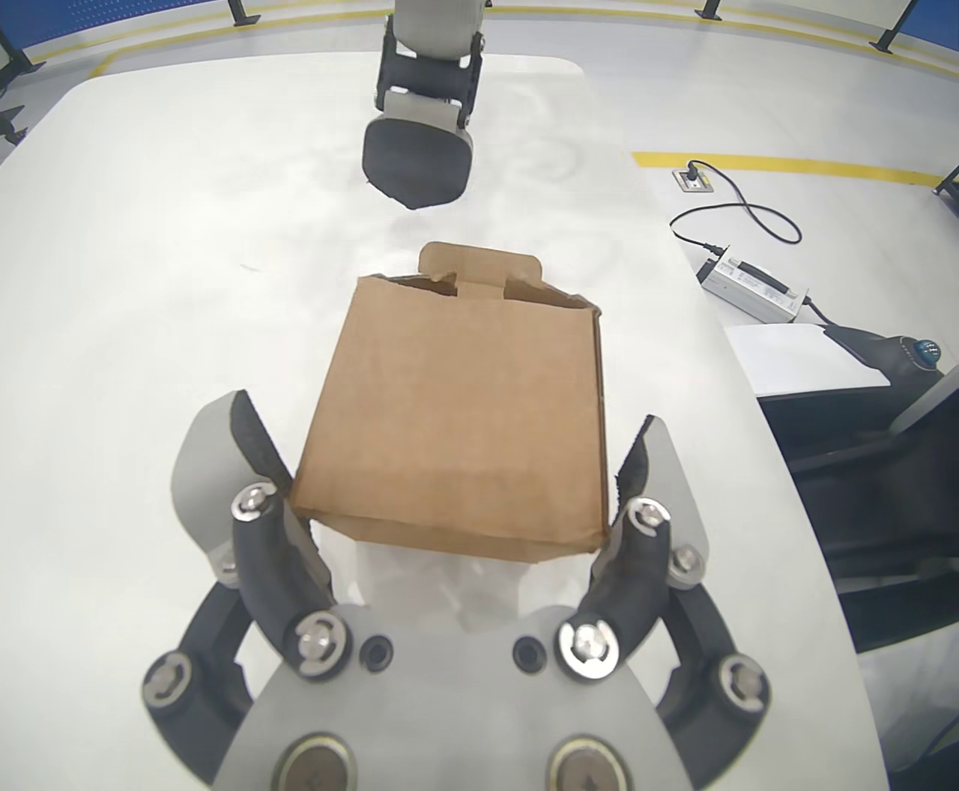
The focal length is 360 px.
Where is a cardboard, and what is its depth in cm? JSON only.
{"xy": [458, 427], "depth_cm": 9.9}
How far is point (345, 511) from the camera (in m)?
0.09
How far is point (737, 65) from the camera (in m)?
1.70
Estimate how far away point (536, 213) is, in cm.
26.7
